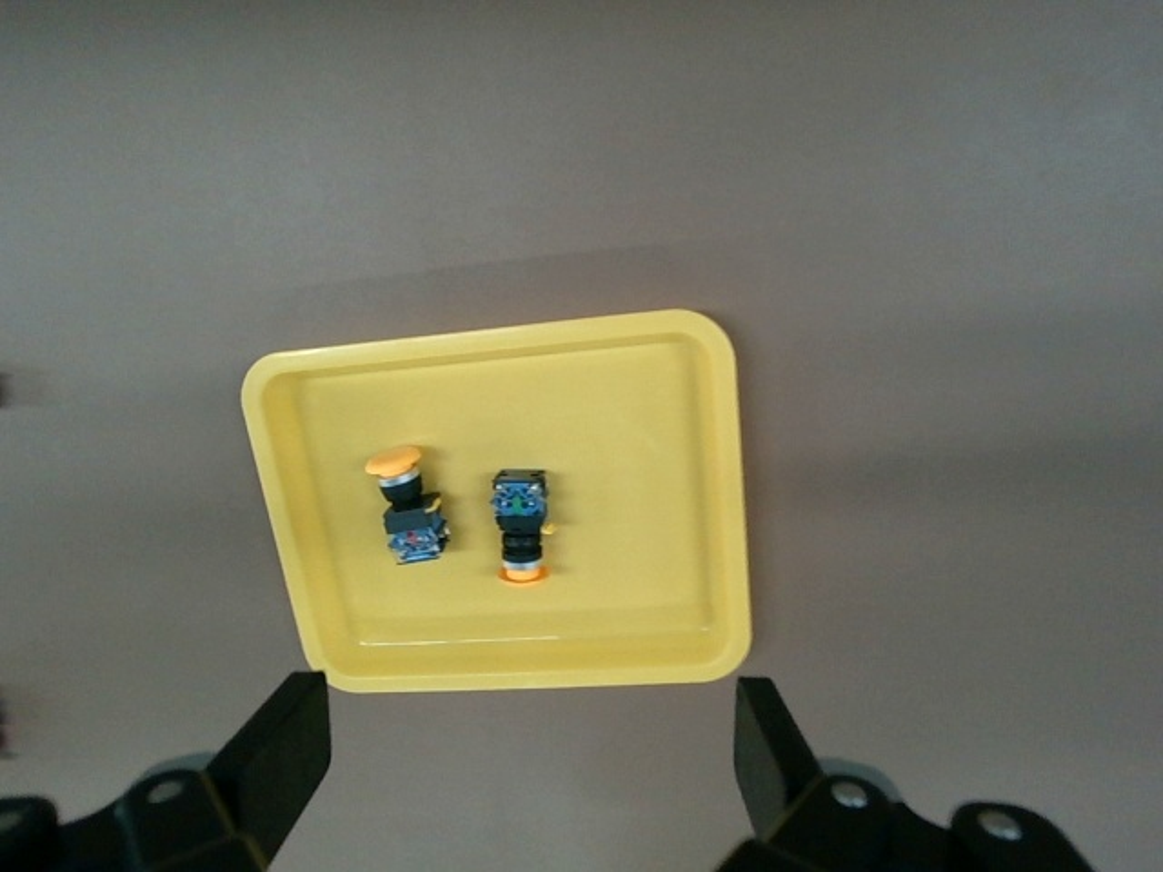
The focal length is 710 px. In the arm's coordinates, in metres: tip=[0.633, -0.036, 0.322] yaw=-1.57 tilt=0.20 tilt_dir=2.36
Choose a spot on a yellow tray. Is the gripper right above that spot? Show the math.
Yellow tray: at (620, 404)
Spot straight below the gripper: (632, 405)
Offset right in the picture ≈ -0.008 m
Offset up in the picture ≈ 0.001 m
Picture right, in the arm's axes = (cos(yaw), sin(yaw)) = (cos(-1.57), sin(-1.57)) = (0.001, -1.000)
Picture up, in the arm's axes = (-sin(yaw), cos(yaw)) = (1.000, 0.001)
Move = offset right × picture right + offset up × picture up = -0.008 × (0.001, -1.000) + 0.001 × (1.000, 0.001) = (0.001, 0.008) m
Target = tip + move = (0.633, -0.036) + (0.001, 0.008) = (0.634, -0.028) m
Length of the move = √(0.001² + 0.008²) = 0.008 m
Lined up (within 0.02 m)? 0.008 < 0.02, so yes
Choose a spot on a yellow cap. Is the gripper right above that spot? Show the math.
Yellow cap: at (393, 462)
Spot straight below the gripper: (632, 405)
Offset right in the picture ≈ -0.159 m
Offset up in the picture ≈ -0.036 m
Picture right, in the arm's axes = (cos(yaw), sin(yaw)) = (cos(-1.57), sin(-1.57)) = (0.001, -1.000)
Picture up, in the arm's axes = (-sin(yaw), cos(yaw)) = (1.000, 0.001)
Move = offset right × picture right + offset up × picture up = -0.159 × (0.001, -1.000) + (-0.036) × (1.000, 0.001) = (-0.036, 0.159) m
Target = tip + move = (0.633, -0.036) + (-0.036, 0.159) = (0.597, 0.123) m
Length of the move = √((-0.036)² + 0.159²) = 0.163 m
Lined up (within 0.02 m)? 0.163 ≥ 0.02, so no
